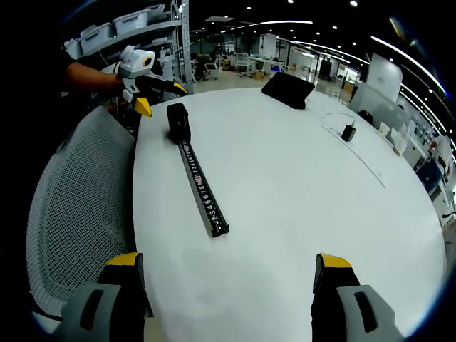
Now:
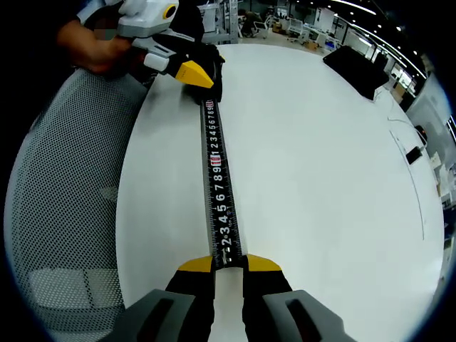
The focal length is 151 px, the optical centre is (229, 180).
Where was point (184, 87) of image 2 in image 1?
[165, 133]
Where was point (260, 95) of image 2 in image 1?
[215, 131]
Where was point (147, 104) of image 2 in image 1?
[139, 145]
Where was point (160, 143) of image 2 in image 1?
[156, 169]
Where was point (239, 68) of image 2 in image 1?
[198, 115]
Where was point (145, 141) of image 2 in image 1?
[145, 169]
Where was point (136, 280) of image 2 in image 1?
[151, 256]
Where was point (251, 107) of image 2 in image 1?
[210, 139]
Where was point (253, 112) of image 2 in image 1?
[211, 142]
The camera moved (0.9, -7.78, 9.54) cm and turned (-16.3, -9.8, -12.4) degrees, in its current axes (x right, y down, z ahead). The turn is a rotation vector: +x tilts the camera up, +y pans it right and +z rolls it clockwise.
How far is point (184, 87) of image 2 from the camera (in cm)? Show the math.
In image 1: (165, 133)
Lens distortion: too large to triangulate
Estimated depth: about 23.3 cm
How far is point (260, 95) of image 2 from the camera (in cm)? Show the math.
In image 1: (215, 131)
Lens distortion: too large to triangulate
Estimated depth: about 21.5 cm
